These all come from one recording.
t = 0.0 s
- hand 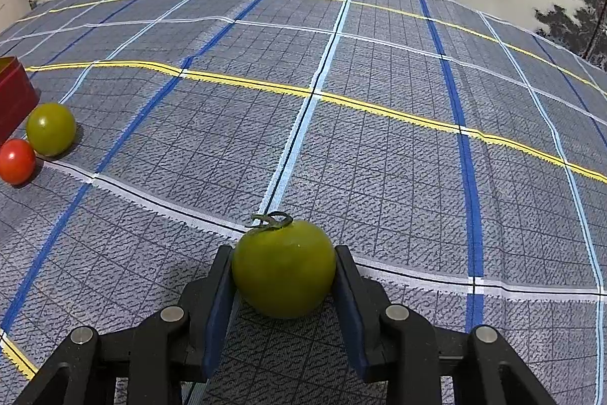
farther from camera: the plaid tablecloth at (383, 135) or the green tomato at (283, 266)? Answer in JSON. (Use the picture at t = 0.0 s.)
{"result": "plaid tablecloth"}

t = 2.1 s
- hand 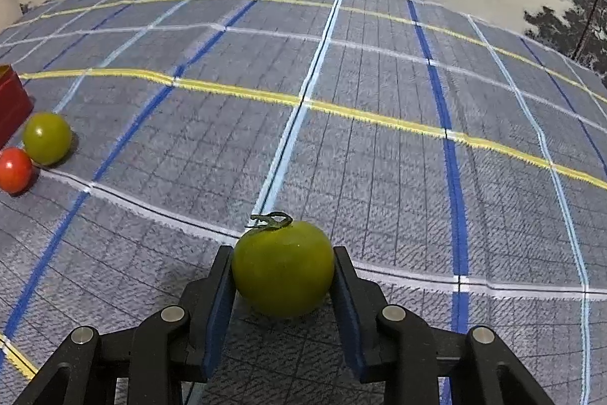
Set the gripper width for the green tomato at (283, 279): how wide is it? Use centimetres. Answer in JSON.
{"result_cm": 3.6}

